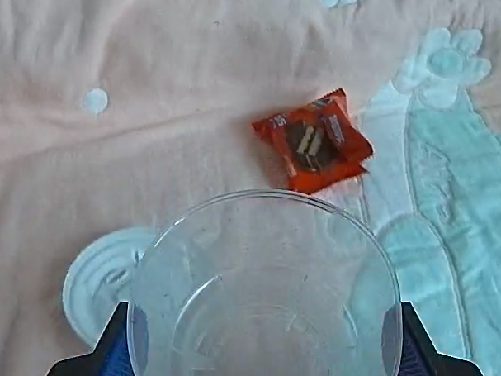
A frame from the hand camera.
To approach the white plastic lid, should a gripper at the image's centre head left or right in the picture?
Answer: left
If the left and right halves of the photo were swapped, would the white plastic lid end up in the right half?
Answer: yes
